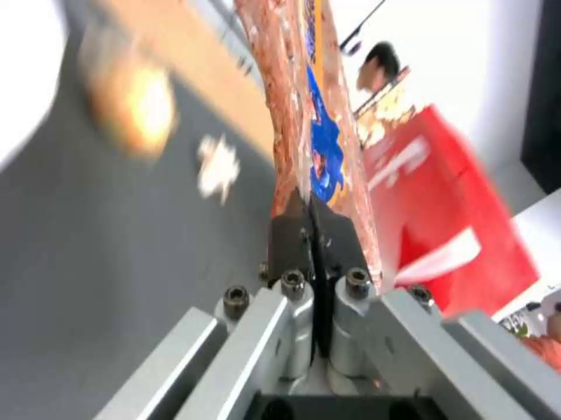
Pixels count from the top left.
Input: depth check: pixel <418, 209> vs pixel <334, 56>, which is farther
Answer in a sentence.
Output: Ranking pixel <418, 209> and pixel <334, 56> by depth, the farther comes out as pixel <418, 209>.
Input: How much farther into the scene does pixel <355, 39> lie than pixel <110, 189> in cm? Answer in a sentence.
Output: The depth of pixel <355, 39> exceeds that of pixel <110, 189> by 307.6 centimeters.
Input: Given pixel <204, 94> and pixel <61, 273>, return the one closer to the camera. Answer in a sentence.
Output: The nearer to the camera, of pixel <204, 94> and pixel <61, 273>, is pixel <61, 273>.
Input: distance from camera to pixel <213, 133> in cm? Answer in a sentence.
Output: The depth of pixel <213, 133> is 45.3 centimeters.
Input: What's the as-the-crow-flies distance from pixel <334, 56> to pixel <213, 133> in cm? Answer in a sentence.
Output: A straight line from pixel <334, 56> to pixel <213, 133> would be 32.8 centimeters long.
